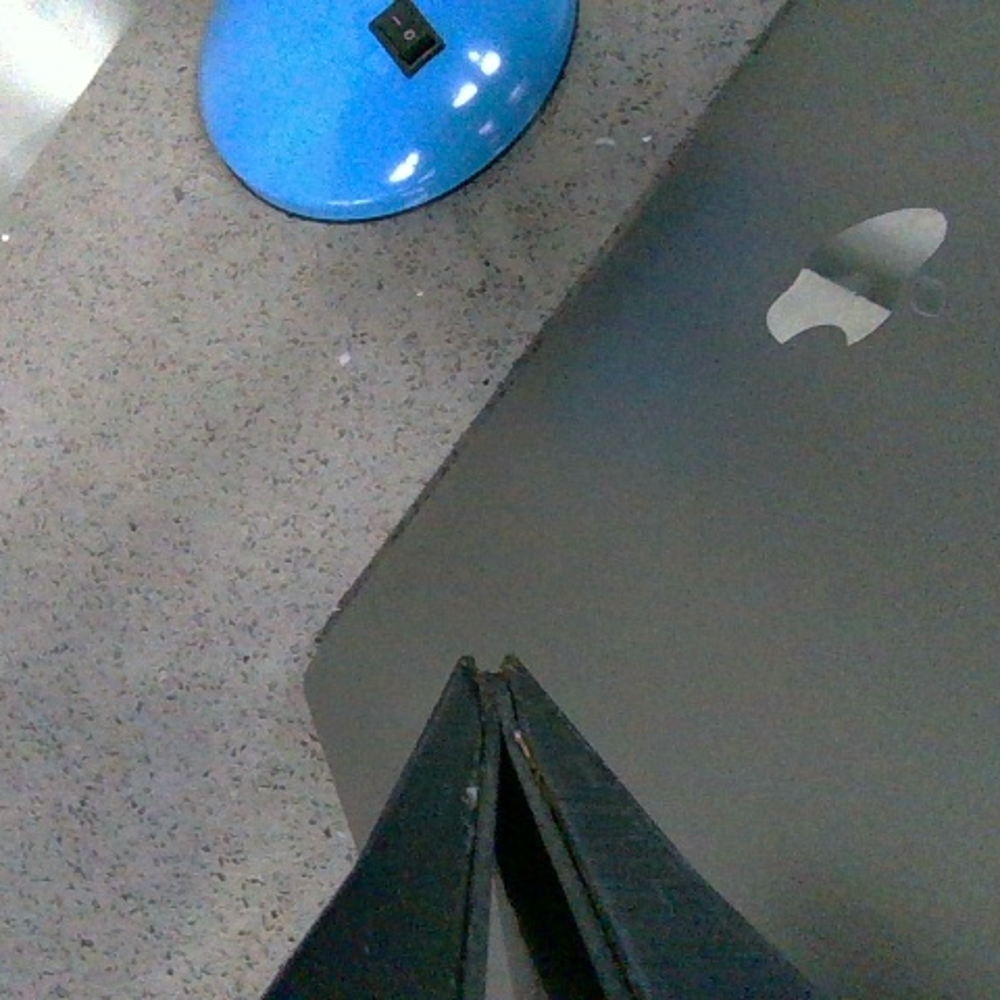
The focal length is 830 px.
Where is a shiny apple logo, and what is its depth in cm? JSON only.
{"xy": [857, 276], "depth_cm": 22.3}
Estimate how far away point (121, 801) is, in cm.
27.3
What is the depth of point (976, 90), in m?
0.22
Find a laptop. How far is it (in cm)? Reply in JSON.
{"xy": [757, 511], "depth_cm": 21.7}
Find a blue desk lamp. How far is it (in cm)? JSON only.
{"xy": [353, 109], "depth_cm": 27.3}
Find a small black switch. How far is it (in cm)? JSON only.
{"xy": [413, 42], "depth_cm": 25.6}
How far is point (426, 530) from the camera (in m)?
0.25
